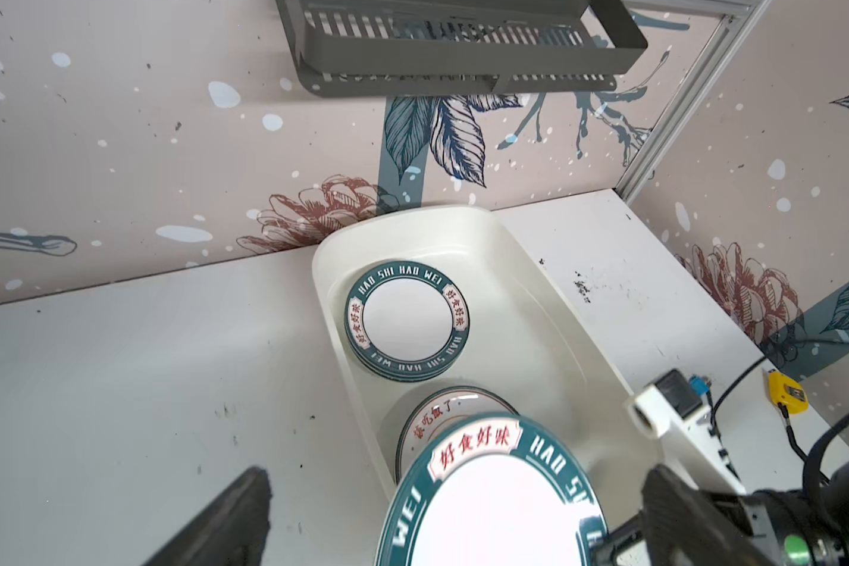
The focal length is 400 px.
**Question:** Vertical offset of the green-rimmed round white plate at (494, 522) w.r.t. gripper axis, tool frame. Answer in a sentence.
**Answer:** To bring the jaws onto the green-rimmed round white plate at (494, 522) vertically in the wrist view, the gripper should travel 17.8 centimeters down.

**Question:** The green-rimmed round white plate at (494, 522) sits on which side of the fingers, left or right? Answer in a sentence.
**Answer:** Relative to my fingers, the green-rimmed round white plate at (494, 522) is on my right.

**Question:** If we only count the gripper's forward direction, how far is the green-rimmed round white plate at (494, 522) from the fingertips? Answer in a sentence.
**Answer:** Ignoring sideways offset, the green-rimmed round white plate at (494, 522) is ahead of the fingertips along the gripper's pointing direction by 9.9 centimeters.

